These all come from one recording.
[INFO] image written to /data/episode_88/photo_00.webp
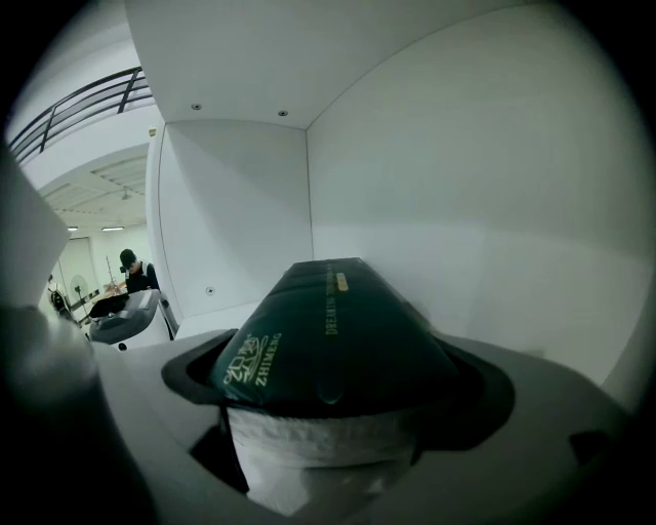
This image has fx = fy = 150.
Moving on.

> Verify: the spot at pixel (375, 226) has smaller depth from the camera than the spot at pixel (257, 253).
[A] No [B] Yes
B
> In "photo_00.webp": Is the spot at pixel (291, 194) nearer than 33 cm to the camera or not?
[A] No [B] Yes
B
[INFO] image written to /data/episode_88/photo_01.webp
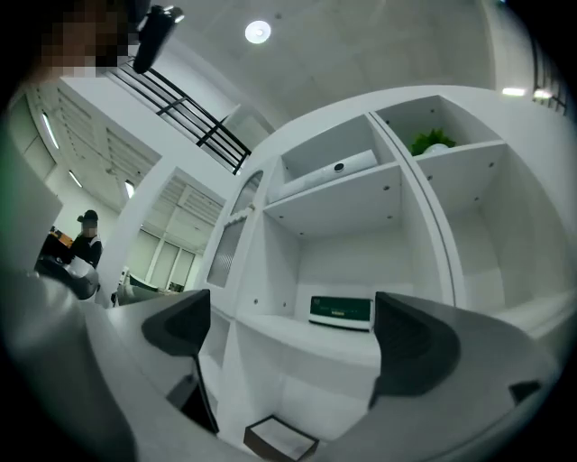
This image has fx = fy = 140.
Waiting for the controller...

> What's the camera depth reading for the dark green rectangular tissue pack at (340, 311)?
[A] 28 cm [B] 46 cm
A
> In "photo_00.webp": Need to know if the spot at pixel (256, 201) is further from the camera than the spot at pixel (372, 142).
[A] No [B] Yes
B
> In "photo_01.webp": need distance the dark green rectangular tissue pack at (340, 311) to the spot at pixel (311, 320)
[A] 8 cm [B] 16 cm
A
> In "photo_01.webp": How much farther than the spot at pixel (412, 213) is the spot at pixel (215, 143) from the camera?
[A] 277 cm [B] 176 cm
B
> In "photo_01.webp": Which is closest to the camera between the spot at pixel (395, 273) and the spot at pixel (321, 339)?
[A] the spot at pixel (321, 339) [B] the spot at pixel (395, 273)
A
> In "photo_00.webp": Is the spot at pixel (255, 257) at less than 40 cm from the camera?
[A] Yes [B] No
A
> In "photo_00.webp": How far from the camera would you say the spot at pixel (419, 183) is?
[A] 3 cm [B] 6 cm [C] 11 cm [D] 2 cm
C
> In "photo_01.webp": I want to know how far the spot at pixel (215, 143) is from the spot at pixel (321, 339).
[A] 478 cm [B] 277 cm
B
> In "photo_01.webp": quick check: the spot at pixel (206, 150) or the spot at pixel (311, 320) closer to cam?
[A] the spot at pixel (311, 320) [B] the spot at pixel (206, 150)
A
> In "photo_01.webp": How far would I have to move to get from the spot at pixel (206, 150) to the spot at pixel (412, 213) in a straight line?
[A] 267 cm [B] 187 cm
A
